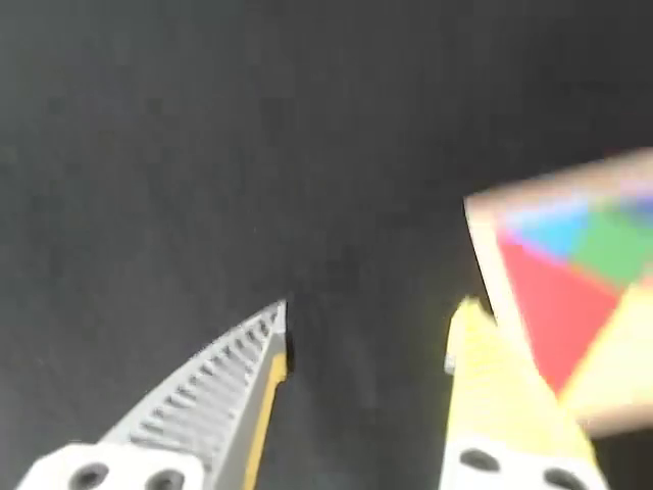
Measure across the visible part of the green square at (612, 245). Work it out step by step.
Actual size ≈ 3.1 cm
Opposite edges: (585, 232), (646, 262)
Apparent size = √((646 - 585)² + (262 - 232)²) = 68 px
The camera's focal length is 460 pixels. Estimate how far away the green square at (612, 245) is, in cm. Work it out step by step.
Distance from the camera = focal length × actual size / apparent size = 460 × 3.1 / 68 = 21.0 cm
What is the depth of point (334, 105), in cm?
23.5
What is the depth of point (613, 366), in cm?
22.3
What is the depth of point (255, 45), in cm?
24.1
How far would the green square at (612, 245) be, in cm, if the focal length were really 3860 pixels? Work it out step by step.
Distance from the camera = focal length × actual size / apparent size = 3860 × 3.1 / 68 = 176.0 cm
